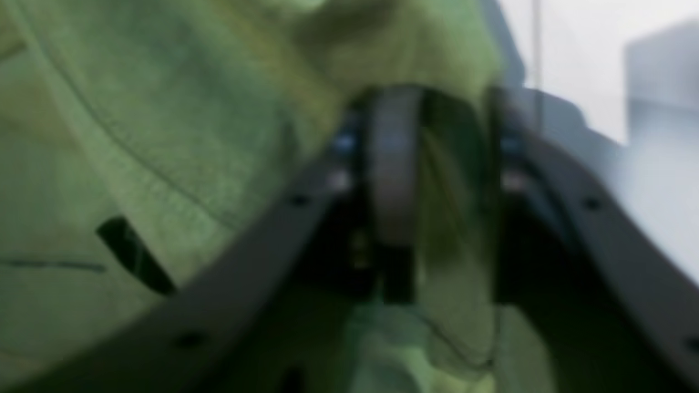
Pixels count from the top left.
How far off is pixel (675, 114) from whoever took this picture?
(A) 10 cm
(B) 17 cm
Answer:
(A)
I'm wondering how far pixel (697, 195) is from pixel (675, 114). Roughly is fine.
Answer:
2 cm
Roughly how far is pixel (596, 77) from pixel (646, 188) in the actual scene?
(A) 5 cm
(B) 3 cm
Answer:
(B)
